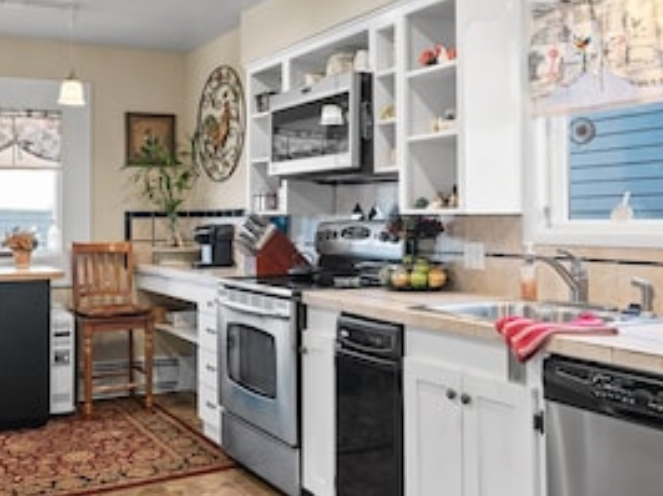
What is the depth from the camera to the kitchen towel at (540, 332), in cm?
206.4
